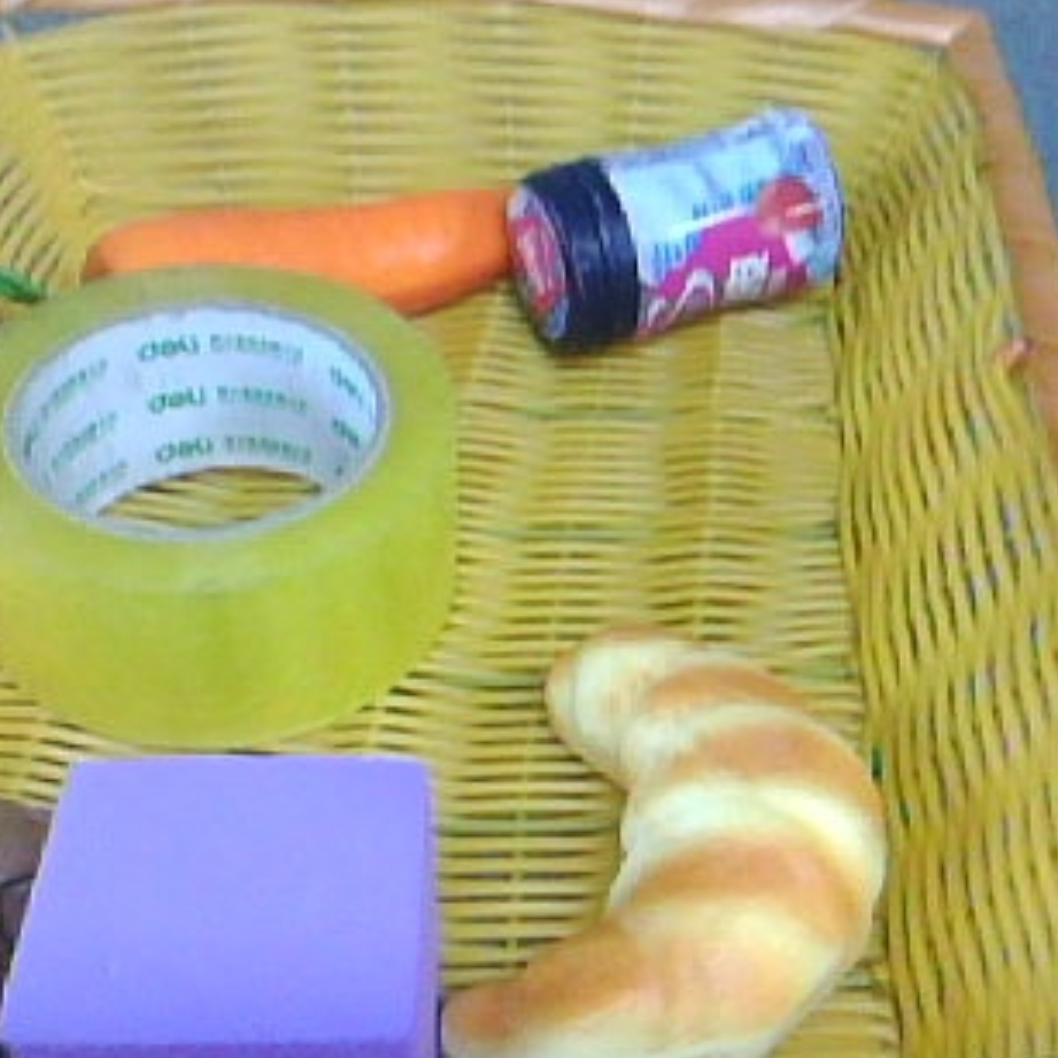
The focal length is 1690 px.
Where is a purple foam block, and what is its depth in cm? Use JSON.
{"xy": [218, 1018], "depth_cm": 24.3}
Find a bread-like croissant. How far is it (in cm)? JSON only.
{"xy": [753, 828], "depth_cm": 29.8}
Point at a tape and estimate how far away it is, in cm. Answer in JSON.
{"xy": [163, 632], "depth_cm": 33.8}
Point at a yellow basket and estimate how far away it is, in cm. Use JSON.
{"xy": [859, 484], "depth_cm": 41.3}
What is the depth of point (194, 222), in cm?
42.7
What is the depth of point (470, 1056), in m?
0.288
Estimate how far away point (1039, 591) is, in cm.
32.8
